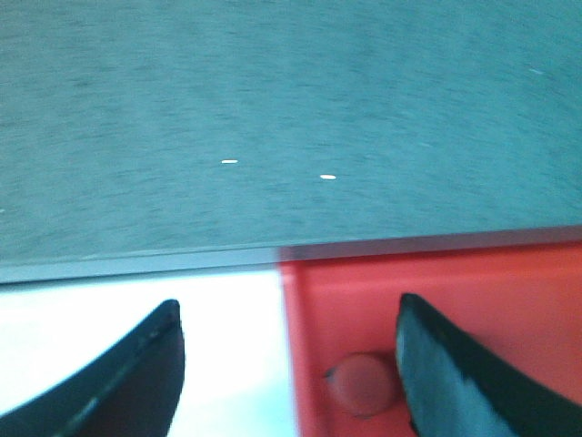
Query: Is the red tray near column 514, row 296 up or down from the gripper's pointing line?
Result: In the end effector's frame, pointing straight at the red tray near column 514, row 296 requires the gripper to move down.
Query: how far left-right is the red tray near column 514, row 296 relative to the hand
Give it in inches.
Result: Measured left/right from the fingertips, the red tray near column 514, row 296 sits 7.2 inches to the right.
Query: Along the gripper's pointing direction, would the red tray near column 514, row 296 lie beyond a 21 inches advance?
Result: nope
